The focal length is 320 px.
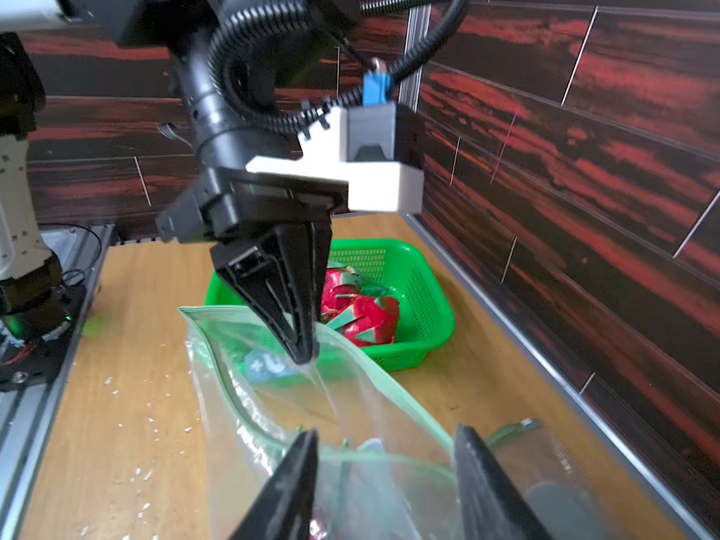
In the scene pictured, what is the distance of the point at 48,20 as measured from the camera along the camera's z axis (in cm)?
21.9

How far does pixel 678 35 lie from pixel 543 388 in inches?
18.76

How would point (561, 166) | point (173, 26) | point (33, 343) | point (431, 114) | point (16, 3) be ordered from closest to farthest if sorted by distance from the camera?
point (173, 26) → point (16, 3) → point (561, 166) → point (33, 343) → point (431, 114)

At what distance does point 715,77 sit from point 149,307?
84.9 cm

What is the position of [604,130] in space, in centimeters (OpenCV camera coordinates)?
(33.1, -17.6, 41.4)

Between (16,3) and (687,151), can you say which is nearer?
(16,3)

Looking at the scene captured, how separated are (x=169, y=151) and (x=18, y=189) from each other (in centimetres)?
37.8

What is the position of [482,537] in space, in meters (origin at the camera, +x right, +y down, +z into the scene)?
(0.025, 0.051, 0.066)

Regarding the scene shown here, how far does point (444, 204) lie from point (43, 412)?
2.599ft

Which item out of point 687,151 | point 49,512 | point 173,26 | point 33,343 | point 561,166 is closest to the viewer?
point 173,26

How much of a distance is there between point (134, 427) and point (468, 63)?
0.799 metres

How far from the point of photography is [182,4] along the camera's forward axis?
17.7 centimetres

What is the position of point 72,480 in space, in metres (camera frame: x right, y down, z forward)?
(-0.336, 0.229, 0.404)

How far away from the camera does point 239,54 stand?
17.2cm

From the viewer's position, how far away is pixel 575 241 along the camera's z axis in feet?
1.594

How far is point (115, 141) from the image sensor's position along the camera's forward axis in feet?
2.329

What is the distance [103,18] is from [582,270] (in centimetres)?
59.1

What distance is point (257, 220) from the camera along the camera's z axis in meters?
0.165

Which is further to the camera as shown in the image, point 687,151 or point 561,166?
point 561,166

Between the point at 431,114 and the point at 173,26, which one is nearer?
the point at 173,26

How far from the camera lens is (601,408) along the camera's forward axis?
19.81 inches

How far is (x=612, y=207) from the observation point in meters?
0.424

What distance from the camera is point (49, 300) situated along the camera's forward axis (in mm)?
517
